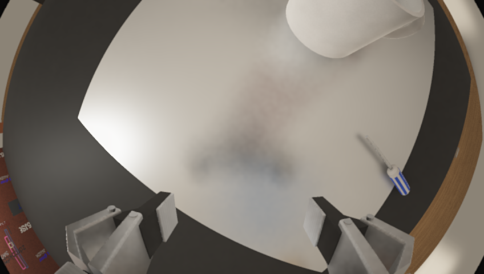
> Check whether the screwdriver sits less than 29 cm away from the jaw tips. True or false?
true
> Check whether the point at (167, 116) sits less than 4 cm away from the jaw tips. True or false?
false
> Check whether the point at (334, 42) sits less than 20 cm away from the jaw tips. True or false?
true
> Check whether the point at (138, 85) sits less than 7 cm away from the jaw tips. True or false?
false
